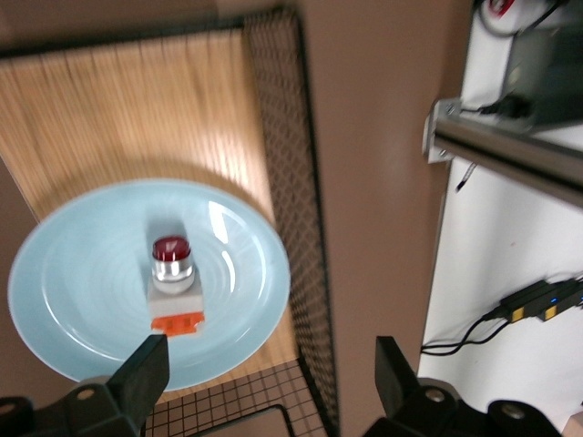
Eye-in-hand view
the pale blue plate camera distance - 24.6 centimeters
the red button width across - 2.5 centimeters
